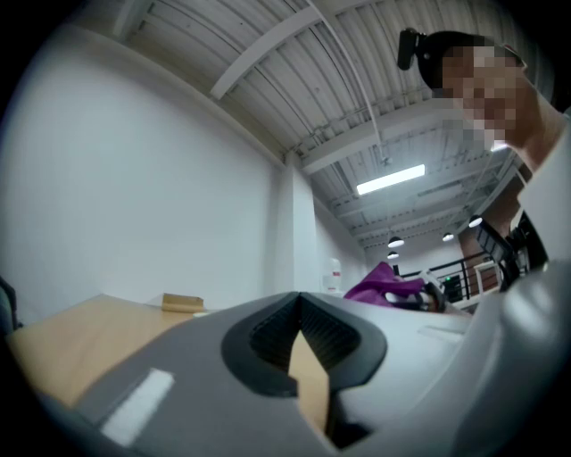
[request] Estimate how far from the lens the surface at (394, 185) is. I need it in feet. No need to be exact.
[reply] 7
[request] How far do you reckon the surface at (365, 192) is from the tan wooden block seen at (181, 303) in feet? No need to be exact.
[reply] 7
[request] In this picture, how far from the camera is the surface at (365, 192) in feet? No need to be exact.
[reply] 6
